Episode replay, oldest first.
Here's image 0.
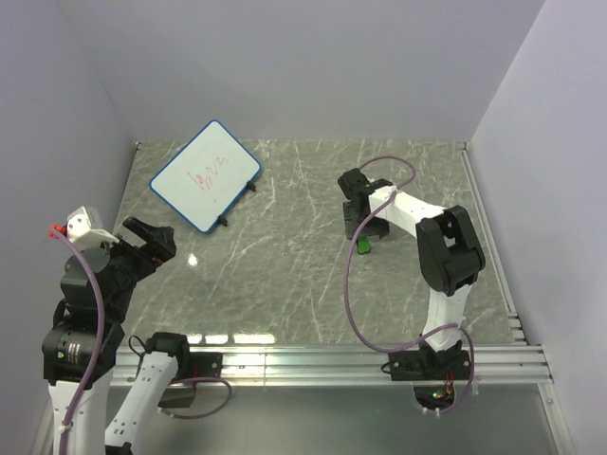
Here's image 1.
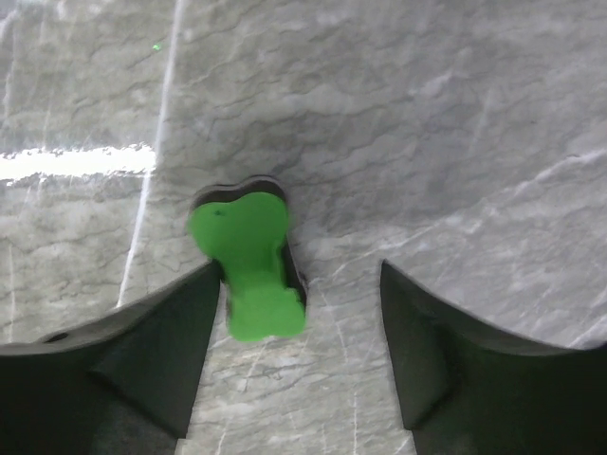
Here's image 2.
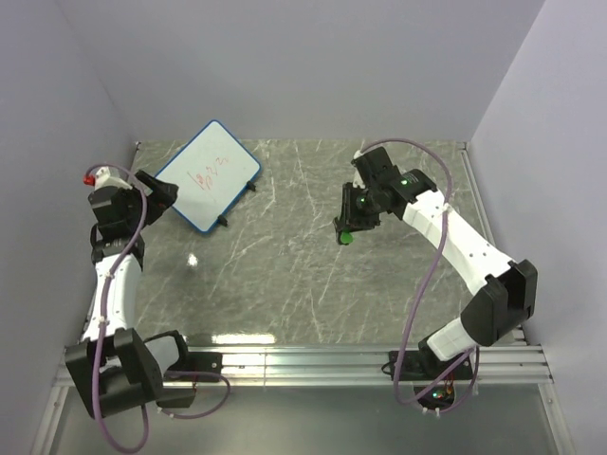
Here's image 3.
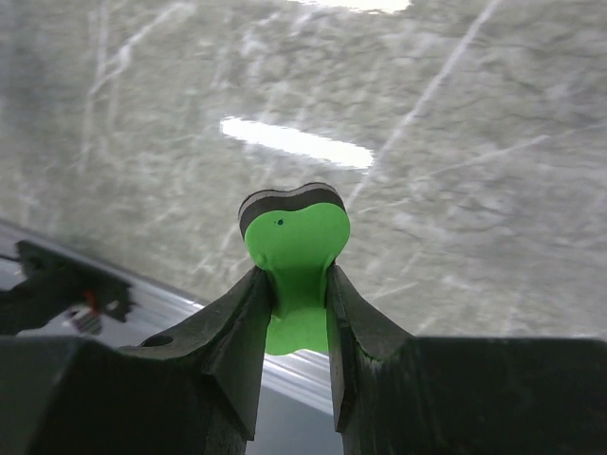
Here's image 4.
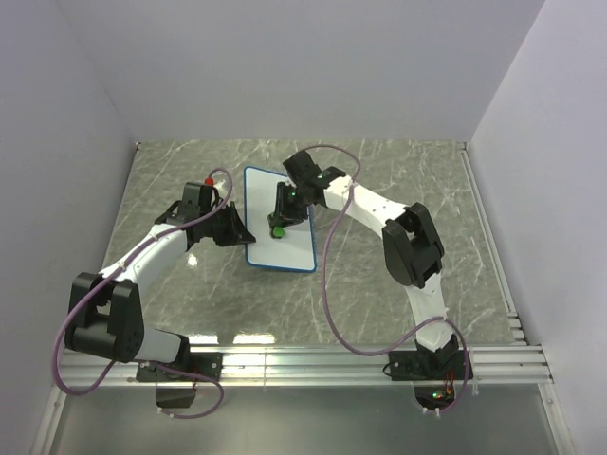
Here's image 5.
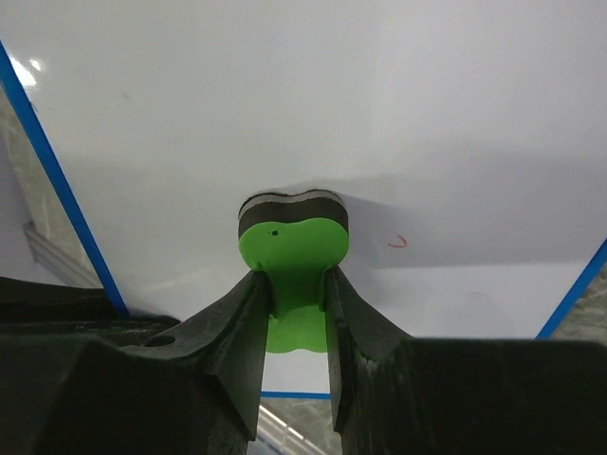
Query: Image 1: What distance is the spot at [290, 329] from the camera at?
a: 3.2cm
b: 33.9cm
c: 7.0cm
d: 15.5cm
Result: d
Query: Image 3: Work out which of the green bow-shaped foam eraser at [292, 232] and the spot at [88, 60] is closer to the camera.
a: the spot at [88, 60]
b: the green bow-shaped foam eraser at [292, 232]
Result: b
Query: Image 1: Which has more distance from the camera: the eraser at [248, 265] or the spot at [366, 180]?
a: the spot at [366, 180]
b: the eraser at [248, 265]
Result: a
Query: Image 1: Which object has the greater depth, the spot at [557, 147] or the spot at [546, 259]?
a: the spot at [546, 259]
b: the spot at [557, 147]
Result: a
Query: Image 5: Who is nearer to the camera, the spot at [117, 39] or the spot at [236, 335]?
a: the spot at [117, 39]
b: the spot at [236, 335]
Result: b
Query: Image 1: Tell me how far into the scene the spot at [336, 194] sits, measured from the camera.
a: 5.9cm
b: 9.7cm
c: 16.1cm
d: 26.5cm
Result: c
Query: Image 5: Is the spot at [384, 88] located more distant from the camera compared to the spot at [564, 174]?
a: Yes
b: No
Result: b
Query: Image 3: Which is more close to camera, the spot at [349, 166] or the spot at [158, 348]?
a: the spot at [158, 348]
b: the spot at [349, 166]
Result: a
